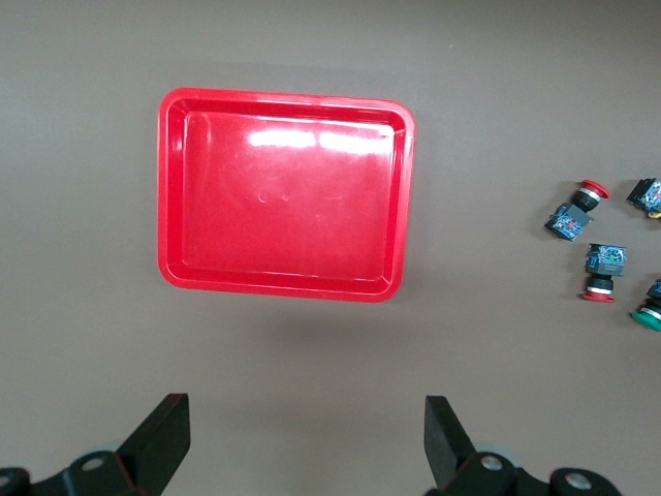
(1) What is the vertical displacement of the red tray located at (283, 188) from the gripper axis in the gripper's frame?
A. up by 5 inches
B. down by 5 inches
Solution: A. up by 5 inches
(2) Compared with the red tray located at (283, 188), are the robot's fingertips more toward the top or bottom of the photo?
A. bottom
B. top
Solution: A. bottom
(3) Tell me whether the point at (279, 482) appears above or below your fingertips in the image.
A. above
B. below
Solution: B. below
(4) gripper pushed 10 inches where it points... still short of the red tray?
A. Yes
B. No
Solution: A. Yes
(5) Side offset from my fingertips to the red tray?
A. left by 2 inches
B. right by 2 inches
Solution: A. left by 2 inches
